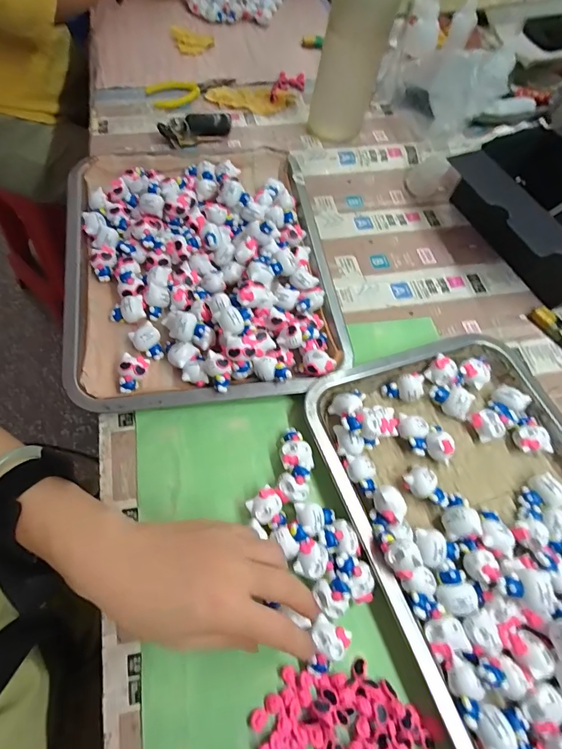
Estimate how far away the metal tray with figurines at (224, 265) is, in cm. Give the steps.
Edge pixels: (63, 324), (346, 326)
Actual size: about 28.8 cm
Size in the image = sqrt((346 - 63)^2 + (326 - 324)^2) = 283 px
Focal length: about 410 px
Depth = focal length * actual size / size in the image = 410 * 28.8 / 283 = 41.7 cm
